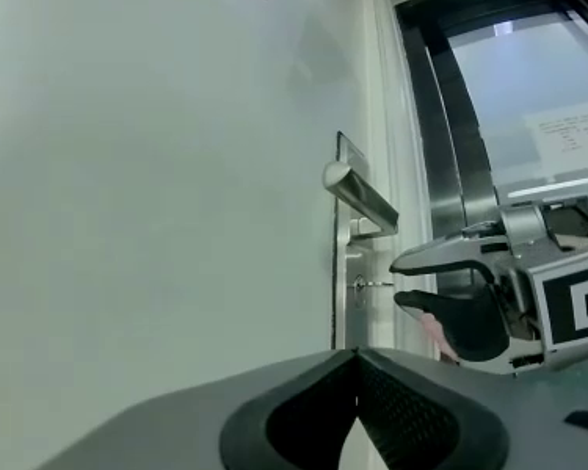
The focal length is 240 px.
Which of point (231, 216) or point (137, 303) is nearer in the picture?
point (137, 303)

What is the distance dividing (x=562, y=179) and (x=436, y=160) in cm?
37.7

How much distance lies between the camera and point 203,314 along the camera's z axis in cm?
14.6

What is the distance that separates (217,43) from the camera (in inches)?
6.77

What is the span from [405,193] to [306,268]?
9.13 inches

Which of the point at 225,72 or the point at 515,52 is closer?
the point at 225,72

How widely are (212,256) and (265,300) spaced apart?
0.177 ft

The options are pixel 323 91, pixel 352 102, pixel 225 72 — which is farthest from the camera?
pixel 352 102

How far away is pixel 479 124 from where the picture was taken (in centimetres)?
58.7

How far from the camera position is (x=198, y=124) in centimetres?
16.0

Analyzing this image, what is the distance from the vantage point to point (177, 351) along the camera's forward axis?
0.129 metres

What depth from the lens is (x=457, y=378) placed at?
0.198 ft

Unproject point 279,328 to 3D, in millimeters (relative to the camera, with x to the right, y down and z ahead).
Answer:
(-13, 75, 187)

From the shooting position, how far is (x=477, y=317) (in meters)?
0.129

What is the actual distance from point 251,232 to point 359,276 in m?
0.141

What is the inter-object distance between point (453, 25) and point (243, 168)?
133.5 cm

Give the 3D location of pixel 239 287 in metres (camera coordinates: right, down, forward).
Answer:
(-0.039, 0.037, 0.168)

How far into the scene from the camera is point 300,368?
0.084 metres

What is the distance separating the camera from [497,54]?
568mm

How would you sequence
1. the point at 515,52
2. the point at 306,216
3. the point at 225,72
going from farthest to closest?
the point at 515,52 → the point at 306,216 → the point at 225,72

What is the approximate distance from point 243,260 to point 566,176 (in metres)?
0.811

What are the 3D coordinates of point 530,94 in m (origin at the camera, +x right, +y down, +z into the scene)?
(0.751, -0.484, 0.467)

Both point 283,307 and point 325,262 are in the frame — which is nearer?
point 283,307
